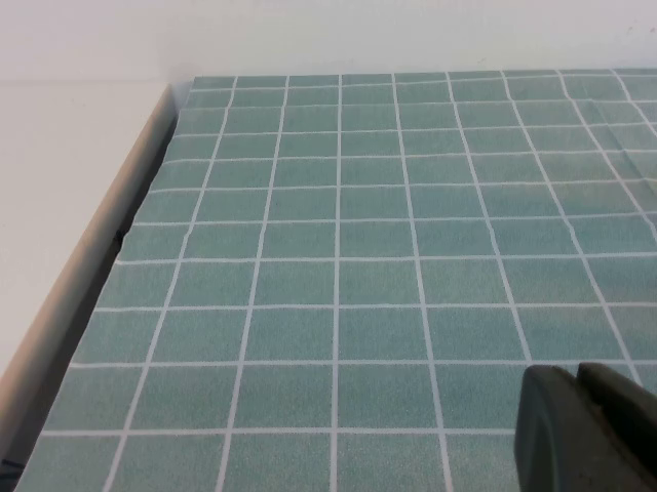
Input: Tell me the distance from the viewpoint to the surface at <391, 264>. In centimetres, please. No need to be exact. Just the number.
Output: 37
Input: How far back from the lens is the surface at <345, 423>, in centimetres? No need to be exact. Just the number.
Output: 28
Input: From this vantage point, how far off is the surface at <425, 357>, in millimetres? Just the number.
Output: 312
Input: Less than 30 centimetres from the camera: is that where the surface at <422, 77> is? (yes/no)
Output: no
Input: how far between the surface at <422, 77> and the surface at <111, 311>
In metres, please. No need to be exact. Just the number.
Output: 0.36
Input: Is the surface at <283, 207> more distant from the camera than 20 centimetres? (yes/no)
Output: yes
